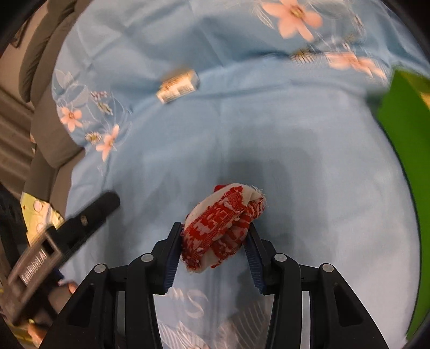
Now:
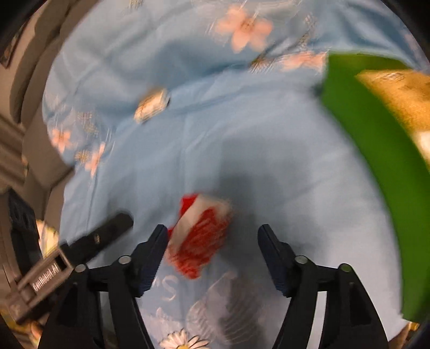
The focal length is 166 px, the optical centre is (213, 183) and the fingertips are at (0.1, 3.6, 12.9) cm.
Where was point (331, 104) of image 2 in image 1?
[384, 119]
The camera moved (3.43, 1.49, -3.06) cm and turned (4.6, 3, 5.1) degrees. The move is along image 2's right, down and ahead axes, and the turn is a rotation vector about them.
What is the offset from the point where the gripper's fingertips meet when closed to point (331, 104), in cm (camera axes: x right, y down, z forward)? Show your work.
Match in image 1: (384, 119)
Lens distortion: too large to triangulate
Estimated depth ≈ 12.9 cm
Right of the camera ≈ 12.5 cm
Down from the camera ≈ -8.4 cm
From the fingertips = (right, down, depth) − fingertips = (12.5, -8.4, 12.9) − (0.1, 3.6, 12.9) = (12.4, -12.0, 0.0) cm
If I closed now, would that point be between the fingertips? no
